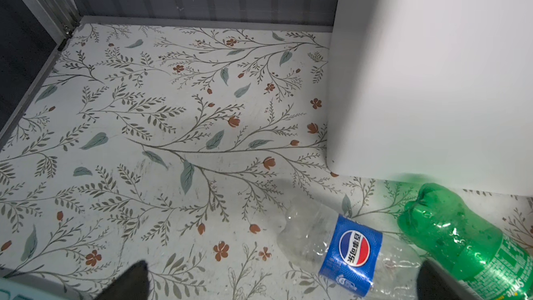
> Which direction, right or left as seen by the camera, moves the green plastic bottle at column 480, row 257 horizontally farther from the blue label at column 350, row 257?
Right.
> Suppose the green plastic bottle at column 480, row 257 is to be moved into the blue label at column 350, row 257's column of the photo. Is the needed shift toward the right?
No.
